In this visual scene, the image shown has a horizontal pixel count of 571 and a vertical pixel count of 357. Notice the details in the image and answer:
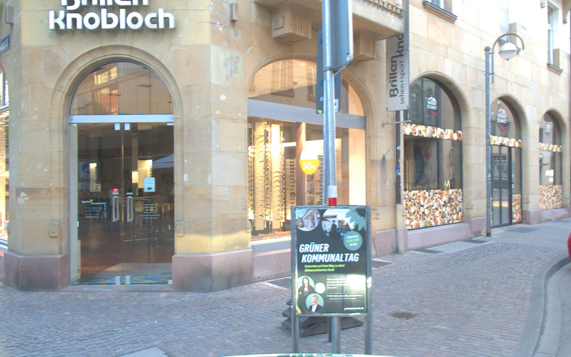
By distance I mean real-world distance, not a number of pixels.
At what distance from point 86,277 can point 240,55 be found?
3909 millimetres

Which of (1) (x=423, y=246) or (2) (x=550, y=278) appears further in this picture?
(1) (x=423, y=246)

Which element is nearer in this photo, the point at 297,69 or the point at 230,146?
the point at 230,146

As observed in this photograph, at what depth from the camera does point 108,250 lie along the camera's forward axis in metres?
10.1

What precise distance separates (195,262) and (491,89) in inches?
390

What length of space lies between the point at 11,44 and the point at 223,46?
2982mm

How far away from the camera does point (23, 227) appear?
642 cm

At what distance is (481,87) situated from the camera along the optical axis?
41.1 ft

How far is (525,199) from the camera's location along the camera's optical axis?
15025 mm

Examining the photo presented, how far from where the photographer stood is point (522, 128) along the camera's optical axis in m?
15.1

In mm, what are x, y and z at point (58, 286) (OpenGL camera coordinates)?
(-3092, -1409, -6415)

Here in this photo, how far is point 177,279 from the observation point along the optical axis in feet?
21.0

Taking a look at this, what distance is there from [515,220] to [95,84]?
12340 mm

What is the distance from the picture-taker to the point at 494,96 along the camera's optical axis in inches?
515

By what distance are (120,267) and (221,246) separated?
2.62 m

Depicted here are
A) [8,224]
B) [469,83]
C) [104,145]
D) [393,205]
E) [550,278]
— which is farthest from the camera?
[104,145]

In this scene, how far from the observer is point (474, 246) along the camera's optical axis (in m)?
10.5

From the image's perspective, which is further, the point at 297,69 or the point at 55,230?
the point at 297,69

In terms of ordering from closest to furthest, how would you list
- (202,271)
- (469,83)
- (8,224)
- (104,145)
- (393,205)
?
1. (202,271)
2. (8,224)
3. (393,205)
4. (469,83)
5. (104,145)

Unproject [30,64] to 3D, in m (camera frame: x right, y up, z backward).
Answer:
(-3.48, 1.42, -6.44)

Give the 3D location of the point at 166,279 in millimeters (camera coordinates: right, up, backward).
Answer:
(-1815, -1455, -7034)

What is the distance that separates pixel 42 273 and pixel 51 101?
2194 millimetres

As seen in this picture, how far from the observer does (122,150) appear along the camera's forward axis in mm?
24161
